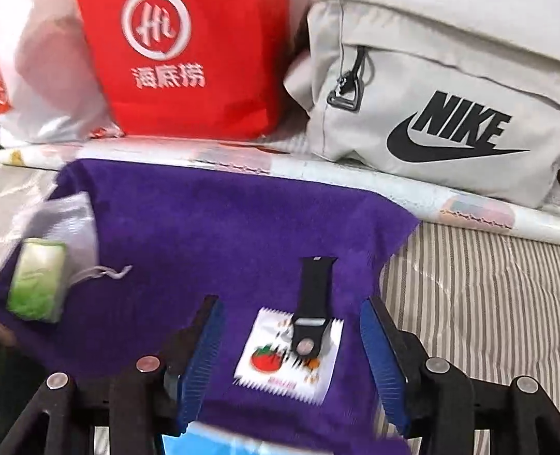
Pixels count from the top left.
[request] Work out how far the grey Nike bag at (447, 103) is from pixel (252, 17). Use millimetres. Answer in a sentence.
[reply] The Euclidean distance from the grey Nike bag at (447, 103) to pixel (252, 17) measures 194 mm.
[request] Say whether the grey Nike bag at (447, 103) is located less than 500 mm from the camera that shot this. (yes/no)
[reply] Yes
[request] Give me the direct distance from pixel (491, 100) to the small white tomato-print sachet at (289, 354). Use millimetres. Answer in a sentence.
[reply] The vector from pixel (491, 100) to the small white tomato-print sachet at (289, 354) has a length of 272 mm.
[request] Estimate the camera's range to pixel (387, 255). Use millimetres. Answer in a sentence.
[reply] Pixel (387, 255) sits 247 mm from the camera.
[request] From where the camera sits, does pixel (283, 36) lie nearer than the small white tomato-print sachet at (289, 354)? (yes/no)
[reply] No
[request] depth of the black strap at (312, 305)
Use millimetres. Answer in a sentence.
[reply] The black strap at (312, 305) has a depth from the camera of 235 mm.
